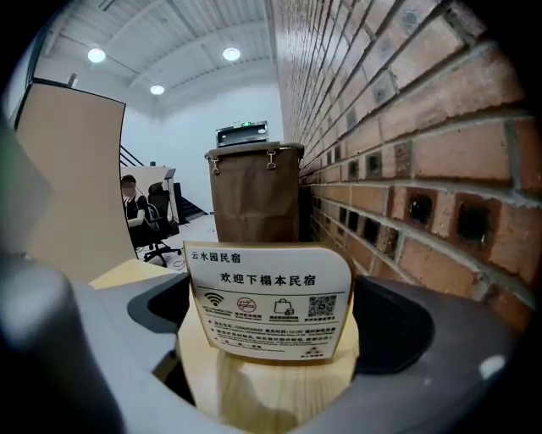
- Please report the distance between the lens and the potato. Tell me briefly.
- I don't see a potato.
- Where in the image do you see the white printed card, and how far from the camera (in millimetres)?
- column 268, row 297, 74 mm
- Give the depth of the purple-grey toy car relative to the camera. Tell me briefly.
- I don't see any purple-grey toy car in this image.
